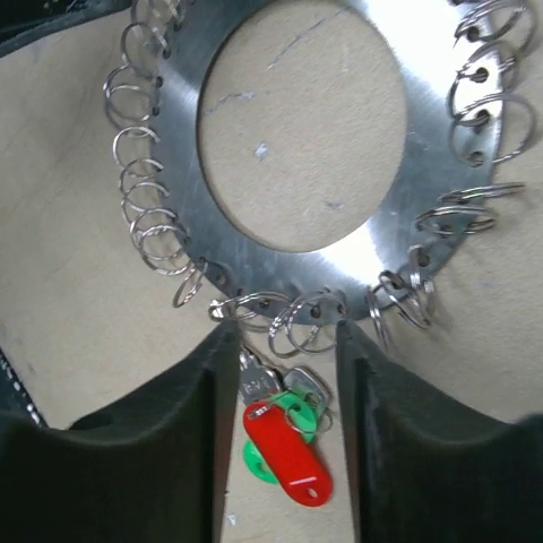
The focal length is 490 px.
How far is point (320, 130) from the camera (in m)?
0.17
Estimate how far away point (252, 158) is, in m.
0.18
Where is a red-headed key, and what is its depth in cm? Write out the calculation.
Pixel: (289, 455)
Edges: (253, 404), (321, 503)
Size in pixels = √((321 − 253)² + (503 − 404)²) = 120 px
Real size ≈ 4.9 cm
Depth = focal length × real size / size in pixels = 490 × 4.9 / 120 = 20.0 cm
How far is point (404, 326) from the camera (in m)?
0.16
